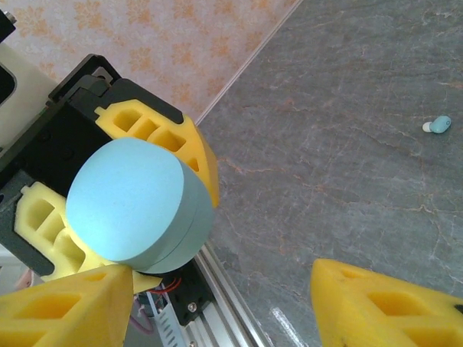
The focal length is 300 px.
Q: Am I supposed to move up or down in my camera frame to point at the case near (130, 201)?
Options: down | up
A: up
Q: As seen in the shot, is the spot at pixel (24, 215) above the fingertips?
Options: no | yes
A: yes
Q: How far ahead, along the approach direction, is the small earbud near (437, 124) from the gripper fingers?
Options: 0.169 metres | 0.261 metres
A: 0.261 metres
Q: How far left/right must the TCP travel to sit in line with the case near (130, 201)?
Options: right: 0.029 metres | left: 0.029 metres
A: left: 0.029 metres
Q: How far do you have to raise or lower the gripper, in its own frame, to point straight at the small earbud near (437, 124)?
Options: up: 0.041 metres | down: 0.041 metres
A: down: 0.041 metres
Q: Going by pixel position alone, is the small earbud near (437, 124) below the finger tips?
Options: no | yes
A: no
